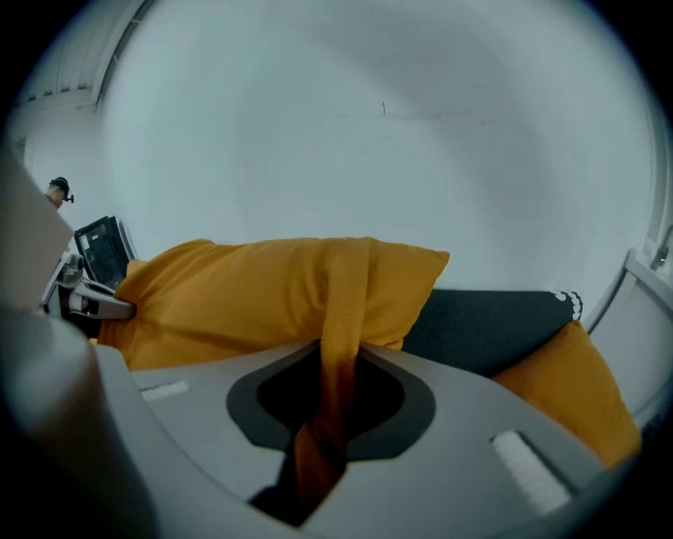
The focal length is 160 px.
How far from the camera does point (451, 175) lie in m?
0.189

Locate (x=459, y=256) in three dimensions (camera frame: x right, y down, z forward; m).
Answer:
(0.215, -0.015, 0.241)

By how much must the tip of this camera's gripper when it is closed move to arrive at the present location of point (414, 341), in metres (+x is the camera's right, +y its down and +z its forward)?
(0.138, 0.077, 0.132)

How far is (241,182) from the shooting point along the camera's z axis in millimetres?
278

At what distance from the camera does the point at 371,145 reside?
0.202 meters

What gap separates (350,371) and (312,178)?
0.268 metres

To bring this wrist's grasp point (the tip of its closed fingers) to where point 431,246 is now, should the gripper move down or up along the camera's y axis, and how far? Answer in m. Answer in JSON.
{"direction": "up", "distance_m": 0.084}

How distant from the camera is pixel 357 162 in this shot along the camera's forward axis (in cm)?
21.9

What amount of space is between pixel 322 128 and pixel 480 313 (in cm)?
40.8

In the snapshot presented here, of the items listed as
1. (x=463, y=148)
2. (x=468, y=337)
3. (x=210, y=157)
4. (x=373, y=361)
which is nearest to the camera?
(x=373, y=361)

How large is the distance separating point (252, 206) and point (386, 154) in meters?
0.270

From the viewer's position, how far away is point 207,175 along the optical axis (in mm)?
288

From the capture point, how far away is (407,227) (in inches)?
9.68

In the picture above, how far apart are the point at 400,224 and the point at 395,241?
30 mm

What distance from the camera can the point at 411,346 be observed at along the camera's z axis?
0.785 ft

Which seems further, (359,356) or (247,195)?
(247,195)

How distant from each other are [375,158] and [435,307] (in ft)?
0.849

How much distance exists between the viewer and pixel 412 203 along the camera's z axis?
0.741ft

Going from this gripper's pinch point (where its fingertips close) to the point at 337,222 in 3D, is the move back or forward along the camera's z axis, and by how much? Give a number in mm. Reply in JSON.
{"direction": "forward", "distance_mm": 166}

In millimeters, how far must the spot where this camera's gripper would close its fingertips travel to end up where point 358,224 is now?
204

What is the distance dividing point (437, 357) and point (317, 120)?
1.455ft

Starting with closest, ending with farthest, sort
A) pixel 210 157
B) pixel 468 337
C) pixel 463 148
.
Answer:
pixel 463 148, pixel 468 337, pixel 210 157

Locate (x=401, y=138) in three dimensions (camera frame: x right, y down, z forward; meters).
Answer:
(0.093, -0.183, 0.186)

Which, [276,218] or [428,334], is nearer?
[428,334]

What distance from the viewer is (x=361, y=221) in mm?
261

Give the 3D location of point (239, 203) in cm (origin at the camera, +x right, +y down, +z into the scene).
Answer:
(-21.3, -13.3, 30.3)

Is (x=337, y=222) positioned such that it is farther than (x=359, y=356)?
Yes
